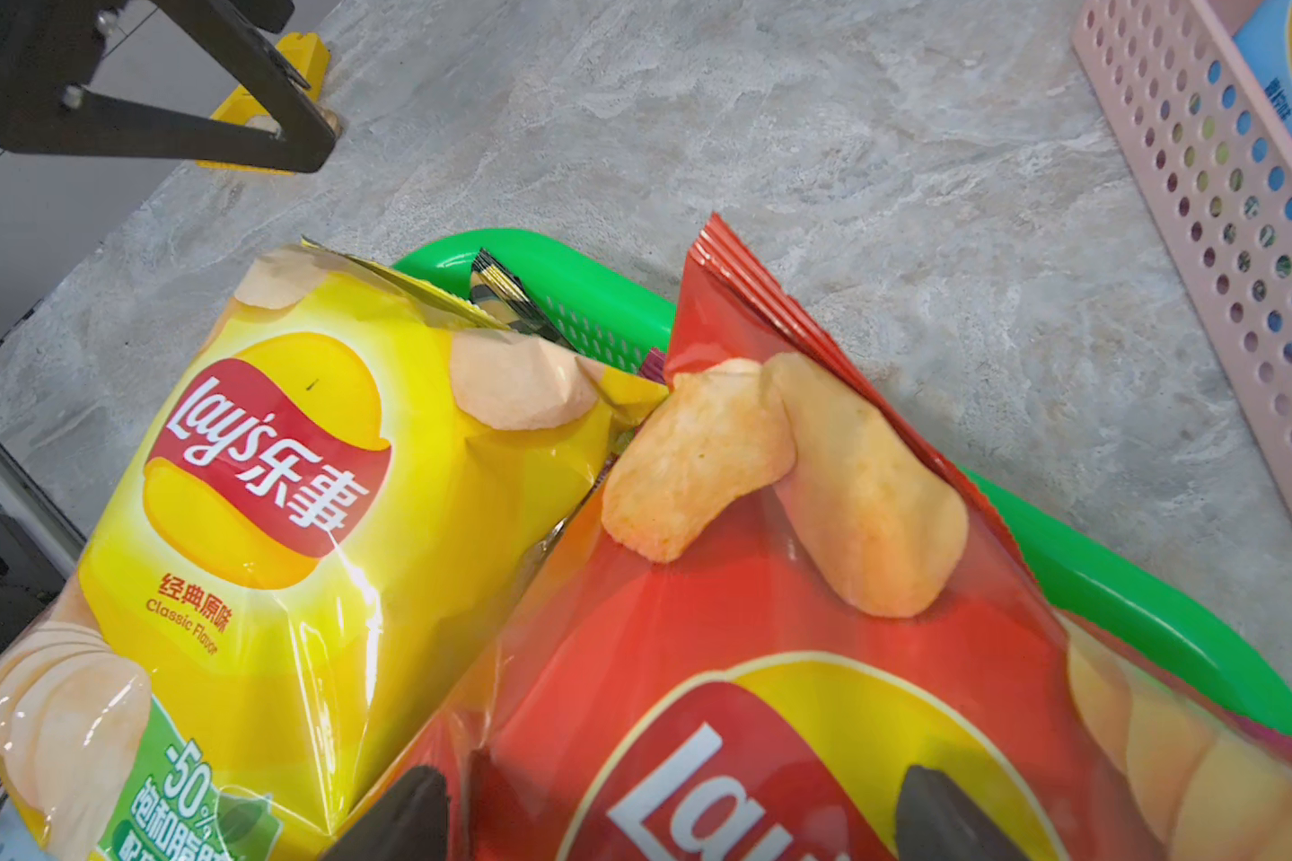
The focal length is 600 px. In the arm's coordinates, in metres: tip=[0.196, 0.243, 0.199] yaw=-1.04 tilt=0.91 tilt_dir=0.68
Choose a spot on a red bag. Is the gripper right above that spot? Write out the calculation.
Red bag: at (767, 626)
Going straight down, the gripper lands at: (676, 793)
Error right in the picture ≈ 0.016 m
Error up in the picture ≈ 0.023 m
Picture right, in the arm's axes = (cos(yaw), sin(yaw)) = (cos(-1.04), sin(-1.04)) = (0.506, -0.862)
Picture up, in the arm's axes = (-sin(yaw), cos(yaw)) = (0.862, 0.506)
Move = error right × picture right + error up × picture up = 0.016 × (0.506, -0.862) + 0.023 × (0.862, 0.506) = (0.028, -0.002) m
Target = tip + move = (0.196, 0.243) + (0.028, -0.002) = (0.224, 0.241) m
Distance to move = √(0.028² + (-0.002)²) = 0.028 m
Lined up (within 0.02 m)? 0.028 ≥ 0.02, so no
